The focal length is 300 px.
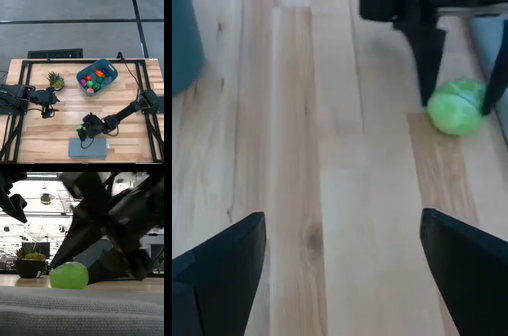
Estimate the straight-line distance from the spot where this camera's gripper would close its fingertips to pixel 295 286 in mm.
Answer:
148

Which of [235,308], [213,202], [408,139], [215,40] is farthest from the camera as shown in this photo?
[215,40]

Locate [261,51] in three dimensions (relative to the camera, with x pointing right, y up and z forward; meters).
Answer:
(-0.084, 0.125, 0.319)

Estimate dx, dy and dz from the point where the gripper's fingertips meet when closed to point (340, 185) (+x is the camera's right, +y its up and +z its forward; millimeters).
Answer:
(-1, 5, 160)

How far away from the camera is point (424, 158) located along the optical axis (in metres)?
0.29

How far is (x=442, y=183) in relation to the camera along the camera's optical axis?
27.9 centimetres

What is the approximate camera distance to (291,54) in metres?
0.32

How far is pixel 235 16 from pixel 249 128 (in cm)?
14.9

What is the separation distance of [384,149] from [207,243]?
0.23 m

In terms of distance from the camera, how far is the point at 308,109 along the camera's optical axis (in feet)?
0.97

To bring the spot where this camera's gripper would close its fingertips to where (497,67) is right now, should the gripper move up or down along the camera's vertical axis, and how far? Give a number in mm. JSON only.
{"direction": "up", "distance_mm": 98}

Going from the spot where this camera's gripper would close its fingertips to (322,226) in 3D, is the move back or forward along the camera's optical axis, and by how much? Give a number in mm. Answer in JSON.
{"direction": "forward", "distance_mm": 144}

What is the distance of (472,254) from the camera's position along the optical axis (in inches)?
3.08

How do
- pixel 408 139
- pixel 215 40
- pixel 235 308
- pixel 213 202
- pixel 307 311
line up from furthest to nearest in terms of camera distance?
pixel 215 40, pixel 408 139, pixel 213 202, pixel 307 311, pixel 235 308

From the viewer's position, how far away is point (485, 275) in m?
0.07

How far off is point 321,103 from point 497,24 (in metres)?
0.22

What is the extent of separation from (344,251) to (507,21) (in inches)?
8.19

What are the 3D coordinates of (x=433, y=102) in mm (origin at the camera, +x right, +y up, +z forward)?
(85, 60, 284)

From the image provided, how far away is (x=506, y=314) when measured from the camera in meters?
0.07

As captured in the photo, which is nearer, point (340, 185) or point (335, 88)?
point (340, 185)

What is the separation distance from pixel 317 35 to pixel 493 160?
8.77 inches

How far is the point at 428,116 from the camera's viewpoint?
1.003 ft

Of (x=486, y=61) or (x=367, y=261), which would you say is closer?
(x=367, y=261)

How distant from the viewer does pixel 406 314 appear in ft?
0.77

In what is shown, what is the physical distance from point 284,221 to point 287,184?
0.03 metres

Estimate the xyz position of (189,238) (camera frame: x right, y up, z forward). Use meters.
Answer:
(-0.124, -0.058, 0.238)

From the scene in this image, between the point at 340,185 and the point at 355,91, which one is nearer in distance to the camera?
the point at 340,185
